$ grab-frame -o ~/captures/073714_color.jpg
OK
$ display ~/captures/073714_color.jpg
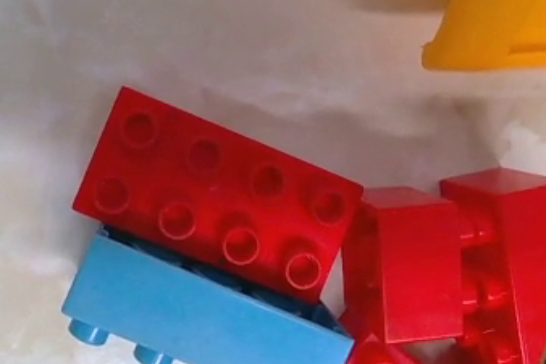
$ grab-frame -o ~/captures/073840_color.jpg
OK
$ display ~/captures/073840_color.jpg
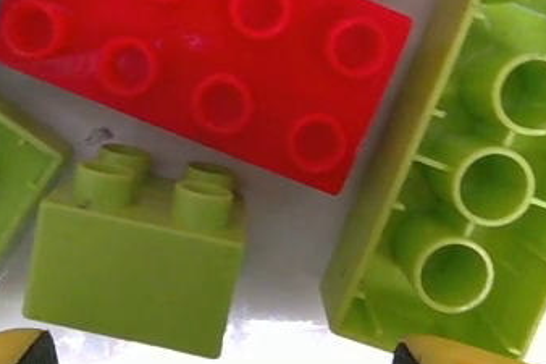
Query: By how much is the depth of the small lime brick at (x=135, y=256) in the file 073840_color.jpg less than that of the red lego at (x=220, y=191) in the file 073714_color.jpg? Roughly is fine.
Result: 2 inches
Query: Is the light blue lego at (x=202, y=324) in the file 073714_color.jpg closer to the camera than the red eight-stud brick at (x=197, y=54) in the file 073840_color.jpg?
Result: no
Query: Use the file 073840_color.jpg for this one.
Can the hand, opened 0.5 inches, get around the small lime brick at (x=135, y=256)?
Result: no
